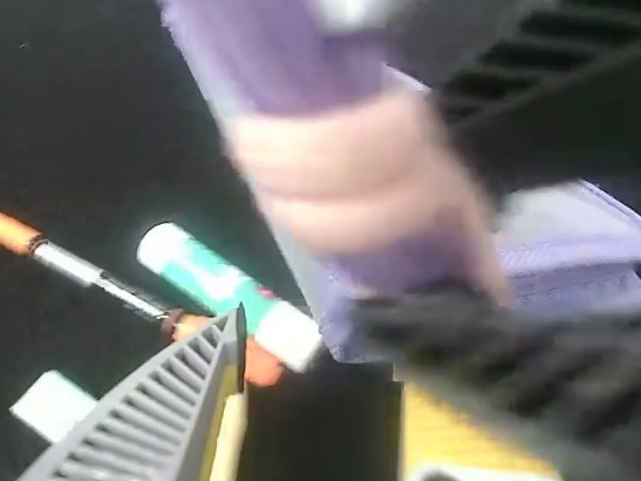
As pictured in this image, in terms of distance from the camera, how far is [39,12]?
346 millimetres

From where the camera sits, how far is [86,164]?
0.891ft

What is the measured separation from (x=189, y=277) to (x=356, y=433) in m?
0.093

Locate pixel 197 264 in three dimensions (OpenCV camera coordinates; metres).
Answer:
(-0.052, 0.010, 0.224)

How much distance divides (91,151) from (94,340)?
0.363 ft

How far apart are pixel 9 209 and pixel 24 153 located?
3.8 cm

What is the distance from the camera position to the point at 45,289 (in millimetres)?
226

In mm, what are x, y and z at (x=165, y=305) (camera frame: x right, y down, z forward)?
(-66, 28, 226)

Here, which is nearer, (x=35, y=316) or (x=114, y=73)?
(x=35, y=316)

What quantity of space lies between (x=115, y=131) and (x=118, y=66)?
0.194 ft

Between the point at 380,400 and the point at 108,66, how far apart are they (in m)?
0.252

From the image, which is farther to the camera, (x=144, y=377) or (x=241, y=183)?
(x=241, y=183)

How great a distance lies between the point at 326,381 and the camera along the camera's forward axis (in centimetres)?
21.5

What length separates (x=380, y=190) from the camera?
5.7cm

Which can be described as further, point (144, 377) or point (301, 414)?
point (301, 414)

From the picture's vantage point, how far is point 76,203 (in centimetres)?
25.6

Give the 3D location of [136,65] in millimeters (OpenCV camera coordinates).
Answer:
(-113, -108, 325)

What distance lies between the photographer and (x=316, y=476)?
19.5 centimetres

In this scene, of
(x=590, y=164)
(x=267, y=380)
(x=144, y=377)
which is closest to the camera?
(x=590, y=164)

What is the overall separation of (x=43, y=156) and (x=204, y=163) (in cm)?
8.2

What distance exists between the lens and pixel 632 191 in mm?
300

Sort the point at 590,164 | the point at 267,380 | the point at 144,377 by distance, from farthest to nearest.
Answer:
1. the point at 267,380
2. the point at 144,377
3. the point at 590,164

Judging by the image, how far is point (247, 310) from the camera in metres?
0.214
